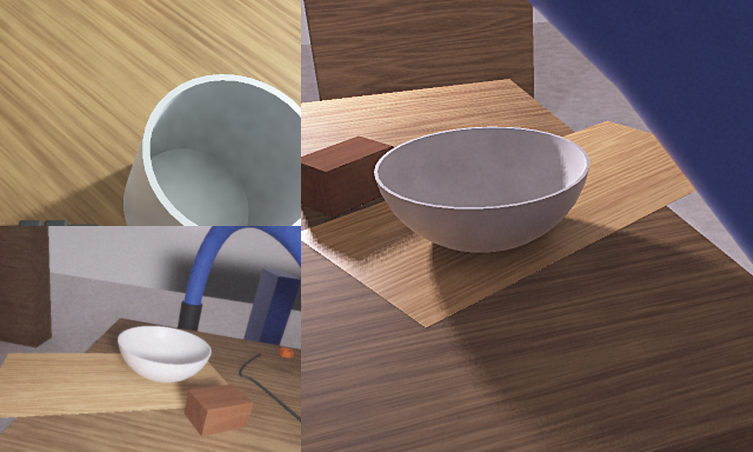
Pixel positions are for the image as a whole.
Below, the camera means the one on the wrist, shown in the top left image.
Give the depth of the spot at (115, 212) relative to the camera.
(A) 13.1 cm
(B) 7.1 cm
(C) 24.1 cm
(C) 24.1 cm
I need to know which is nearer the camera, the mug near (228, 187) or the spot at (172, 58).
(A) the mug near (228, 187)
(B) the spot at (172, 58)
(A) the mug near (228, 187)
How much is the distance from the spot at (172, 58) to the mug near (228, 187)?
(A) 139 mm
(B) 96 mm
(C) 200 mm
(B) 96 mm
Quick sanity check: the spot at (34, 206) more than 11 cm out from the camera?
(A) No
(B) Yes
(B) Yes
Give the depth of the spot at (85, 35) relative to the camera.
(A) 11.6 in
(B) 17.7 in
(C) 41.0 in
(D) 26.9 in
(A) 11.6 in
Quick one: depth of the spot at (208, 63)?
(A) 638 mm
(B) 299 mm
(B) 299 mm
